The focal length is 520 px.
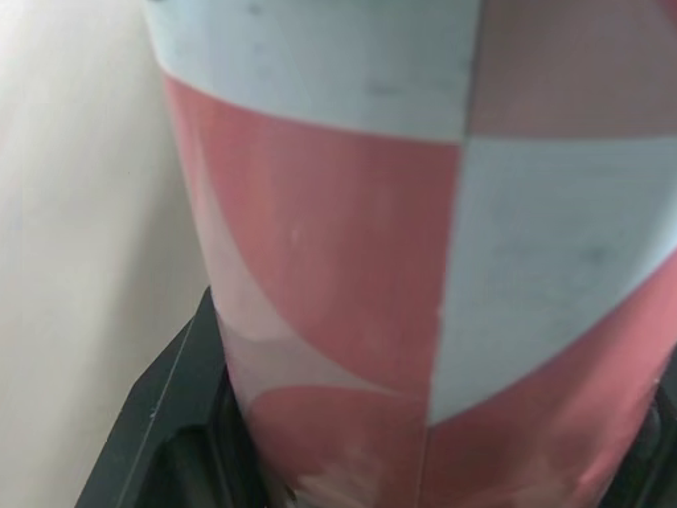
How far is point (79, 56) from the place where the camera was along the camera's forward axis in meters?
0.178

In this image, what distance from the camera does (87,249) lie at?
15.0 cm

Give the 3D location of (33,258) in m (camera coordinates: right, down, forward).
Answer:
(-0.088, 0.001, 0.153)

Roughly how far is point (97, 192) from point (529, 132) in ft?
0.475

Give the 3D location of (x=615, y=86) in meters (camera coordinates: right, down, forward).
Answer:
(0.022, -0.013, 0.039)

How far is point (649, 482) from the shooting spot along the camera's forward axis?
60 millimetres

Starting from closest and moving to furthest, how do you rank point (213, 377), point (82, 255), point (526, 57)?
point (526, 57), point (213, 377), point (82, 255)

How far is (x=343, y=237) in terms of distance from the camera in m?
0.050

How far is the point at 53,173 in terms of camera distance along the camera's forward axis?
0.163 metres

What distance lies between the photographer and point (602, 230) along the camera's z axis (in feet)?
0.150

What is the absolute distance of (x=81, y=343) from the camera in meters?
0.139

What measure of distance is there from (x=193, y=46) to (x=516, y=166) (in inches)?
1.23

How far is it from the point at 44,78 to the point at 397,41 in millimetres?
178

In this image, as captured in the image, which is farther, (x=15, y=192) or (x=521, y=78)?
(x=15, y=192)

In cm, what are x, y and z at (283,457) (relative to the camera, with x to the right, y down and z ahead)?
(-0.6, 2.4, 6.1)

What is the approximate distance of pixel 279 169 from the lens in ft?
0.161

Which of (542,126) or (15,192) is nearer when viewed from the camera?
(542,126)

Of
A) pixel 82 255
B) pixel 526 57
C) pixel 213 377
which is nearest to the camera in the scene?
pixel 526 57

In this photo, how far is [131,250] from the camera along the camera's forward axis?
146mm

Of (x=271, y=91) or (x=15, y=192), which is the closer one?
(x=271, y=91)

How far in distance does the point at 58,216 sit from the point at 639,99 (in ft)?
0.520

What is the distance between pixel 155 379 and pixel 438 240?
1.58 inches

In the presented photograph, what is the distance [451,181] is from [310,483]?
1.52 inches
